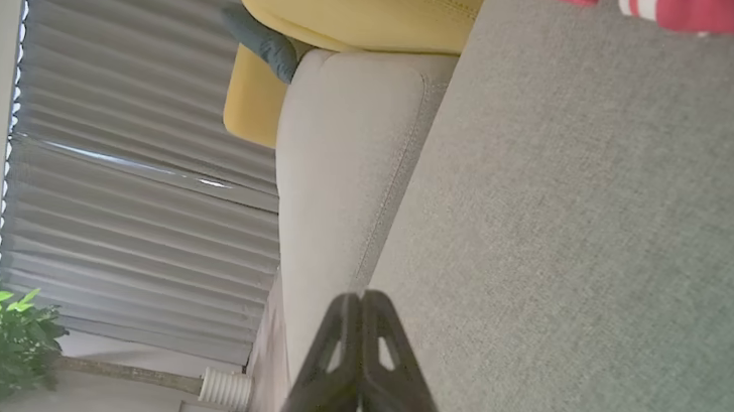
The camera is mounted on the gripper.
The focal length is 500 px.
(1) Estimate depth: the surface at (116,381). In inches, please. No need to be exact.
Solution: Seen from the camera, the surface at (116,381) lies at a depth of 135 in.
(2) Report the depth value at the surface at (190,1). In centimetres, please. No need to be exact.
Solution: The surface at (190,1) lies at roughly 340 cm from the camera.
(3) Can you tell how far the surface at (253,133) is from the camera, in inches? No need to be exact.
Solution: Looking through the camera, the surface at (253,133) is about 111 in away.
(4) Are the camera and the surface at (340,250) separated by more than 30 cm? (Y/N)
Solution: Y
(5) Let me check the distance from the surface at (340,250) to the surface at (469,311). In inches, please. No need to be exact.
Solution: The surface at (469,311) lies at a distance from the surface at (340,250) of about 17 in.
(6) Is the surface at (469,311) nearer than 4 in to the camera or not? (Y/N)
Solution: N
